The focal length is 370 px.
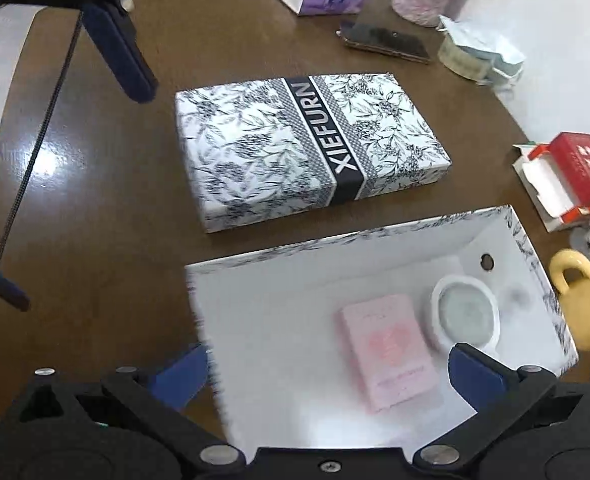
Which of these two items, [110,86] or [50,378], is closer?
[50,378]

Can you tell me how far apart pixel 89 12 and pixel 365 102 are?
1.132 ft

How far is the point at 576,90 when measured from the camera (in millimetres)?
426

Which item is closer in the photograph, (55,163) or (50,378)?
(50,378)

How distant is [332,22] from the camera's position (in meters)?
0.554

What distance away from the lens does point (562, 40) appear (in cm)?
41.7

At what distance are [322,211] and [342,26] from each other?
354mm

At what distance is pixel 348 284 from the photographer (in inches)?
13.14

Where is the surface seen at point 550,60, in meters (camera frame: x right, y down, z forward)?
(0.406, -0.300, 0.453)

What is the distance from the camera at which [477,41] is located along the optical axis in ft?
1.742

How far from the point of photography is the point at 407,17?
0.614 m

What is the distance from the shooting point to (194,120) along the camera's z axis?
34.7cm

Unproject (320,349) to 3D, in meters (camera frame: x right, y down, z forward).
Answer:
(0.021, 0.091, 0.304)

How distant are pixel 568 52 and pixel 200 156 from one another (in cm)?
56.0

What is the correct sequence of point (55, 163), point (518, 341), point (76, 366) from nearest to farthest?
1. point (76, 366)
2. point (518, 341)
3. point (55, 163)

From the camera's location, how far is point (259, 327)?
30.3 centimetres

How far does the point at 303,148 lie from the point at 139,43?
0.313 meters

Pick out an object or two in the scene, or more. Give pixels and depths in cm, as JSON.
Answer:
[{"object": "round white compact", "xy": [466, 312], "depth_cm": 31.4}, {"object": "pink heart-printed palette", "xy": [387, 344], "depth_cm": 29.8}, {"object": "patterned XIEFURN lid", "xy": [309, 145], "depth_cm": 35.9}, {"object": "open floral box", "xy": [435, 238], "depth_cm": 30.3}]
